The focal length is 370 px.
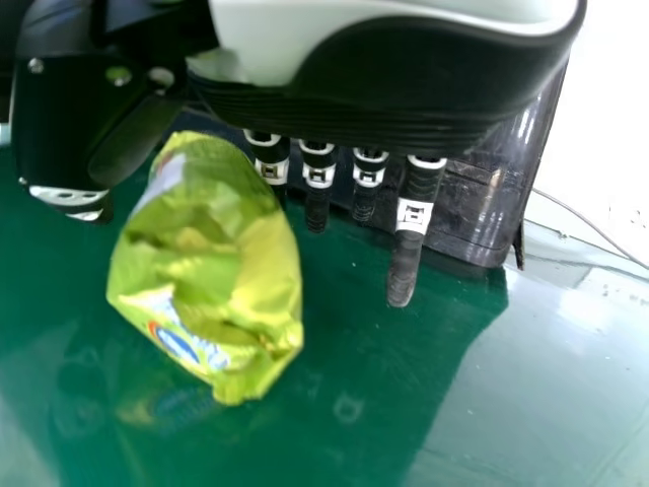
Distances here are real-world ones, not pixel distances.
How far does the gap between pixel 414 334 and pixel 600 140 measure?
0.541 metres

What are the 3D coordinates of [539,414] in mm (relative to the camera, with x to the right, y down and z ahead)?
(70, 68, 106)

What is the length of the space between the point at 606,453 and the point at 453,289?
12.1 centimetres

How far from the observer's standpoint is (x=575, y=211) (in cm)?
51.7

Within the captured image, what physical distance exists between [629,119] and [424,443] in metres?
0.616

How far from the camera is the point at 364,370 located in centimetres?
11.5

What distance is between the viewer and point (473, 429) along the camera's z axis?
0.096 m

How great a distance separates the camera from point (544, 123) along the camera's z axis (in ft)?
0.633

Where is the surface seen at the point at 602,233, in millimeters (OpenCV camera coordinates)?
(419, 24, 497)

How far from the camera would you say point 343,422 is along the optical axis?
0.092m

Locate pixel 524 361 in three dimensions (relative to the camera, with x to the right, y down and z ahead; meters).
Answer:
(0.079, 0.061, 0.139)

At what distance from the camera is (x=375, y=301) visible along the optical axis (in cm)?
16.4

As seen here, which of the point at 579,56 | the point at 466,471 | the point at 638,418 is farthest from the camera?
the point at 579,56

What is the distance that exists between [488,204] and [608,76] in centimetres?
47.3

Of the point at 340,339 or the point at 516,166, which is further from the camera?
the point at 516,166

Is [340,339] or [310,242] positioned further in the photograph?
[310,242]

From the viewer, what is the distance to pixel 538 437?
95mm

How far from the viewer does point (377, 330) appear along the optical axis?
0.141 metres

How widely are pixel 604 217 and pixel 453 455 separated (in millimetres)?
579

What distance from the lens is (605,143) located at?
48.5 centimetres

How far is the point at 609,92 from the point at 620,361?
501 millimetres

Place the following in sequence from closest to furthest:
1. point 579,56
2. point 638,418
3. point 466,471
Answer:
point 466,471 → point 638,418 → point 579,56

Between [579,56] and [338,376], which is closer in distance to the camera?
[338,376]
